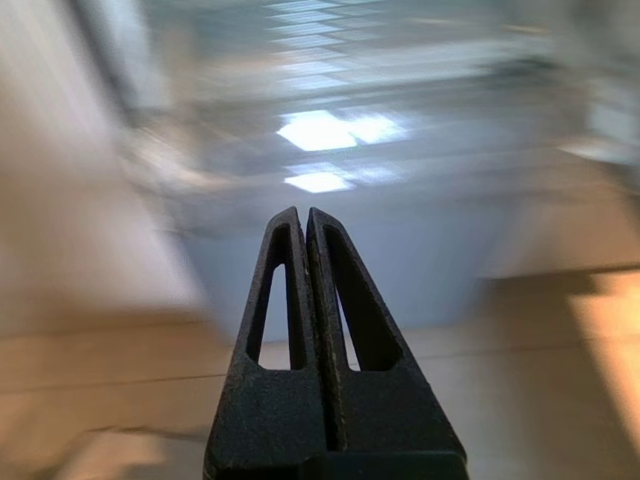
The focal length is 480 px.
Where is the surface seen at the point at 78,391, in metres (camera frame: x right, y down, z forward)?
(-0.633, 0.396, 1.194)

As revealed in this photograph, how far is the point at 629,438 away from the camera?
3.773 ft

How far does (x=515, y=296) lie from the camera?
131.5cm

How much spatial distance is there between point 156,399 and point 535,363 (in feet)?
3.066

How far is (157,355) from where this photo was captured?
123.5cm

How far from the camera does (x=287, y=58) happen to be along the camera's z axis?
1.944ft

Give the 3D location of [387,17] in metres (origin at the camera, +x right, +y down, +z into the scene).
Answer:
(0.079, -0.269, 0.596)

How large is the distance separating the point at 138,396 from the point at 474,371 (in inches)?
32.97

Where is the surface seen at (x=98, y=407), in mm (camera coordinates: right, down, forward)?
(-568, 430, 1175)

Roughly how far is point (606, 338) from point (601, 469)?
305mm

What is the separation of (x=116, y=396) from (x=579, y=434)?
3.608 ft

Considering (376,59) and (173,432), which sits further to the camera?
(173,432)

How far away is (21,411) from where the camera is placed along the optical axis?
1.173 metres

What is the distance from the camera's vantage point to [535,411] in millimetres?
1179

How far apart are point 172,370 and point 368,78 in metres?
0.929

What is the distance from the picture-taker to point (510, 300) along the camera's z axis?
1.309 m

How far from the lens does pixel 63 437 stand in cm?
114.3

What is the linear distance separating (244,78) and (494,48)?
300 millimetres

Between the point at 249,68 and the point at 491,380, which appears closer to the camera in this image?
the point at 249,68

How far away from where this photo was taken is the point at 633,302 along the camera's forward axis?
1299 millimetres

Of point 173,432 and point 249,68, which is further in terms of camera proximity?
point 173,432
